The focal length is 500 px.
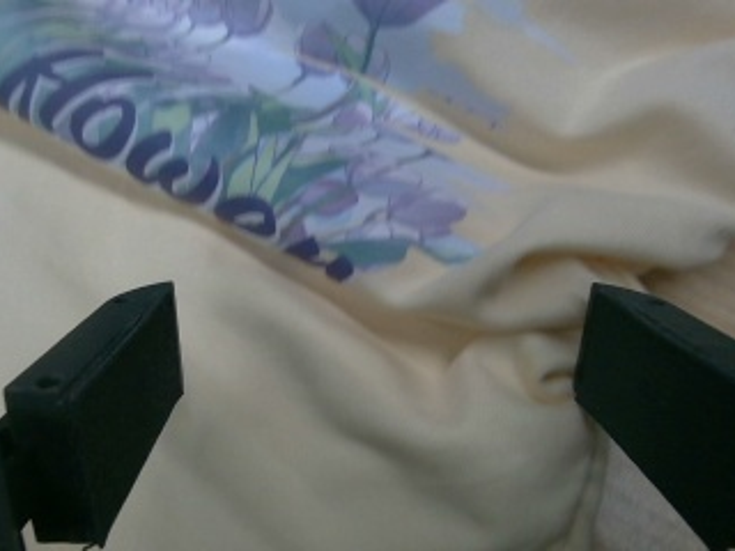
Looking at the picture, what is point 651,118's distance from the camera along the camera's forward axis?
0.415 ft

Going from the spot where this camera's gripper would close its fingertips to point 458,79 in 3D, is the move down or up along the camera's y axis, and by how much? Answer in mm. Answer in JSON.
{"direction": "up", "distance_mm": 65}

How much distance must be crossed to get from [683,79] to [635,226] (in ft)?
0.156

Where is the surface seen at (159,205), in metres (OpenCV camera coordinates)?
(-0.068, -0.023, 0.159)

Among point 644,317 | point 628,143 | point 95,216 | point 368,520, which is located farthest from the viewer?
point 95,216

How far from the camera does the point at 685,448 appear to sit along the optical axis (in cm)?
7.6

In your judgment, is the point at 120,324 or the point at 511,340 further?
the point at 511,340

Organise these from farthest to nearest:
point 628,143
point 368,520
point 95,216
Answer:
point 95,216 > point 628,143 > point 368,520

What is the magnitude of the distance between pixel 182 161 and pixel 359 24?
0.072 m

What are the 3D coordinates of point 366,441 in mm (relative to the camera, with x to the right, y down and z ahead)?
(0, 37, 112)

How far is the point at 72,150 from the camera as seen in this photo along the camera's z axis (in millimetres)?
163

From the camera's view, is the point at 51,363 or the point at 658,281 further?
the point at 658,281

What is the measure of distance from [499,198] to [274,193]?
2.39 inches

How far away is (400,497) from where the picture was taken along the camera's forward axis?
10.9 centimetres

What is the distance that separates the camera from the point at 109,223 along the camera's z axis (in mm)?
161

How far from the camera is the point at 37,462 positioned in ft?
0.201

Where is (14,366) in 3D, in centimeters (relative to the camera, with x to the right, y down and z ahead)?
(-11.2, 2.9, 15.0)

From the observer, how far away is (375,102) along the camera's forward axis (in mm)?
156

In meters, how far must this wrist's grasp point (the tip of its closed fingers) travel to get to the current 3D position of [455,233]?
0.028

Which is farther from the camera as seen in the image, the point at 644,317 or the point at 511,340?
the point at 511,340

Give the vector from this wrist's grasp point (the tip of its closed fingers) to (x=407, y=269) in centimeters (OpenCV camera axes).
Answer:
(0.8, -0.8, 0.8)

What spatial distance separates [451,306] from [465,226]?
0.073 feet

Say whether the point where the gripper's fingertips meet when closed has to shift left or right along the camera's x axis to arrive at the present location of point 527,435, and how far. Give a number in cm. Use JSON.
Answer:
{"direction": "right", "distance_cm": 3.0}

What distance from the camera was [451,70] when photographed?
15.2 cm

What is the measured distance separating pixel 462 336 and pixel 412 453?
0.031 m

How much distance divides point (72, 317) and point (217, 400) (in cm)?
6.5

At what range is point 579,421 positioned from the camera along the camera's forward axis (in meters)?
0.100
